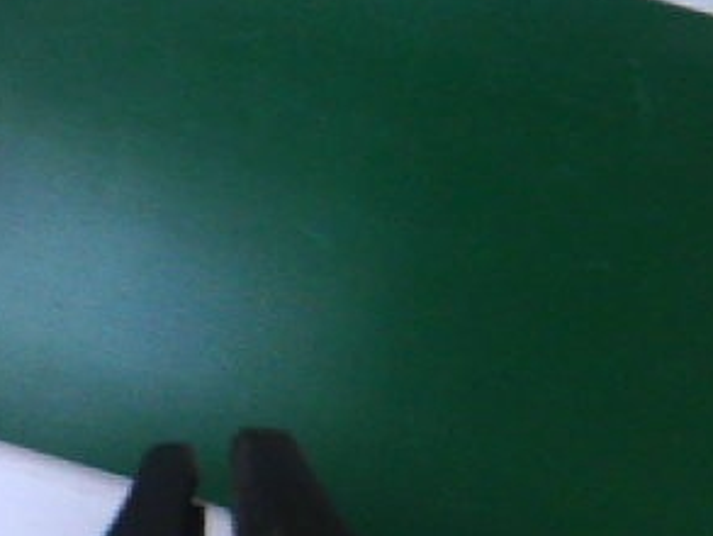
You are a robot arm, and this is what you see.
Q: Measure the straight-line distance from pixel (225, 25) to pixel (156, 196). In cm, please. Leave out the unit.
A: 4.6
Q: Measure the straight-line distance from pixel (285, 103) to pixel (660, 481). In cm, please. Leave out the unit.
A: 12.4
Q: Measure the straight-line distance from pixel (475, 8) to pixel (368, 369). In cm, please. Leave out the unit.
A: 9.4
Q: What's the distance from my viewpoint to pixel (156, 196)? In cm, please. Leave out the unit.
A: 28.3
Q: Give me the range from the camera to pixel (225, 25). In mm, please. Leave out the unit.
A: 292
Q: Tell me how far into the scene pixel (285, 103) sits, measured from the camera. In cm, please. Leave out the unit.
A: 29.2
